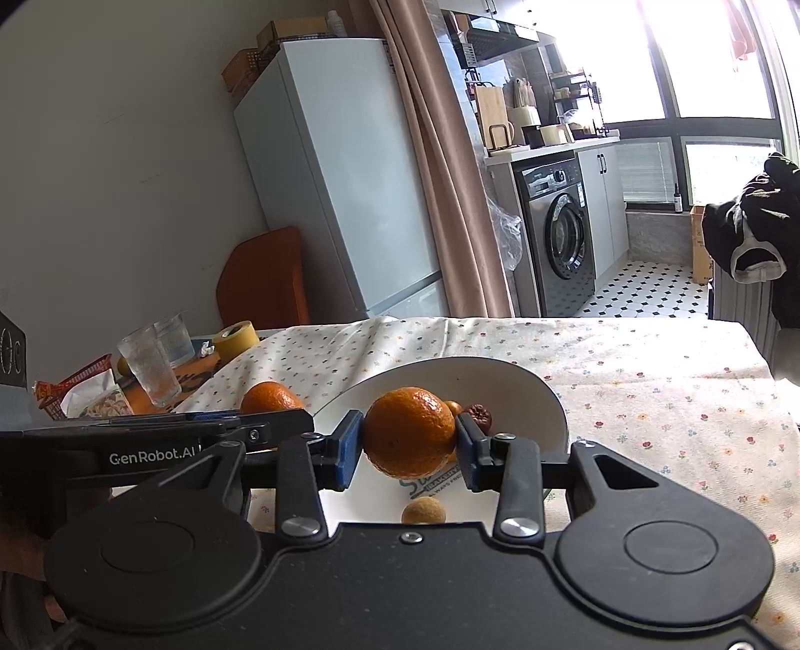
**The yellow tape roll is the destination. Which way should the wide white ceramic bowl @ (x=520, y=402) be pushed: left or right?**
Left

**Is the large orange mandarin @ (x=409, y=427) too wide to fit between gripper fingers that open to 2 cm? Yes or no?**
Yes

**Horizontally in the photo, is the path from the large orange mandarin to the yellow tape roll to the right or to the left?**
Left

